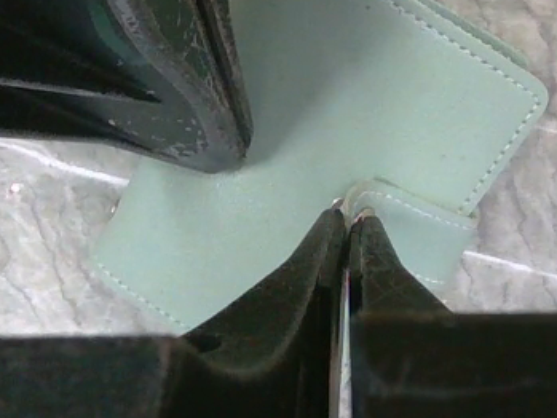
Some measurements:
The distance from the camera to the spot at pixel 391,21 is 14.6 cm.
By my estimate, the spot at pixel 339,246 is 13.5 cm from the camera.
From the lens, the spot at pixel 418,259 is about 16.5 cm away.
Of the spot at pixel 363,106 and the spot at pixel 83,203, the one nearer the lens is the spot at pixel 363,106.
From the lens, the spot at pixel 246,267 is about 16.7 cm away.
